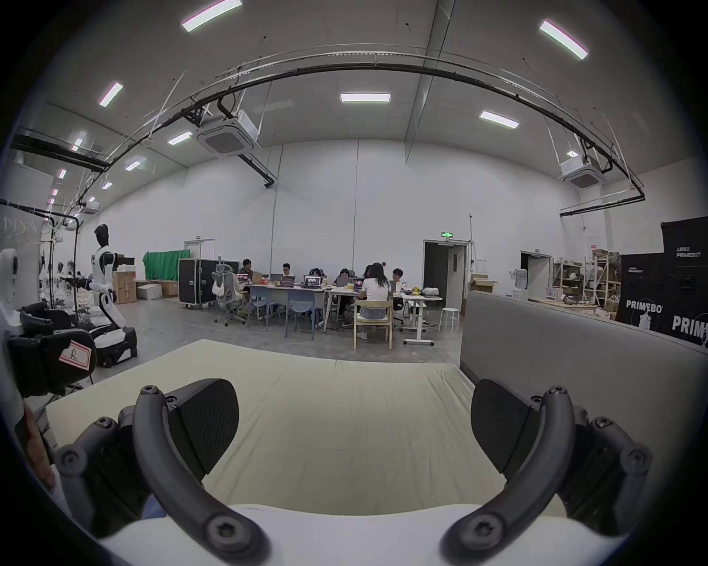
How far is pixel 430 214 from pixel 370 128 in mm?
3235

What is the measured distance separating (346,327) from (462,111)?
20.264ft

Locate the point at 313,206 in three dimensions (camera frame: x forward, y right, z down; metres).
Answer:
(6.029, -1.230, -2.323)

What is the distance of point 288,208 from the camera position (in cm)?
607.6

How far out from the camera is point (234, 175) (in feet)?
20.125

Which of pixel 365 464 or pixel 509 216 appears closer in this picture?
pixel 365 464

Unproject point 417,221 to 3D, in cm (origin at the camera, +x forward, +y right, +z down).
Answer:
(587.8, 189.4, -183.4)

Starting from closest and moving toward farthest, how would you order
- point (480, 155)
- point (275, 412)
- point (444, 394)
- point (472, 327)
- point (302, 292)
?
1. point (275, 412)
2. point (444, 394)
3. point (472, 327)
4. point (302, 292)
5. point (480, 155)

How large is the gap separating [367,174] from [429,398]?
6351 millimetres

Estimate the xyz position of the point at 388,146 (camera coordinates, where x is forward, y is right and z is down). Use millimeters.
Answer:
(5817, 1111, -4421)

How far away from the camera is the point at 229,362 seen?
1115 mm

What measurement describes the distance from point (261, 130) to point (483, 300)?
288.42 inches

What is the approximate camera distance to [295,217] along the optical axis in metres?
6.073

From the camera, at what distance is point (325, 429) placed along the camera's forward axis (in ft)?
2.181

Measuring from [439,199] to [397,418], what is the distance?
6442 millimetres

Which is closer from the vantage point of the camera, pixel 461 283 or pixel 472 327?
pixel 472 327

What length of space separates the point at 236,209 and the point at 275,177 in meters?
1.717

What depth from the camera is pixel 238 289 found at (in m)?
3.670

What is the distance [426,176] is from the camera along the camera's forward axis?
5.786m

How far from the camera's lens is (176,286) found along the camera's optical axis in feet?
19.069

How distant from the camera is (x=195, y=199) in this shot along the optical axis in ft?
20.571

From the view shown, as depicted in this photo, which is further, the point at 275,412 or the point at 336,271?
the point at 336,271

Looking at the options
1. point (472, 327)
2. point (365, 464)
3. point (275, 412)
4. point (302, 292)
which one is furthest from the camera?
point (302, 292)
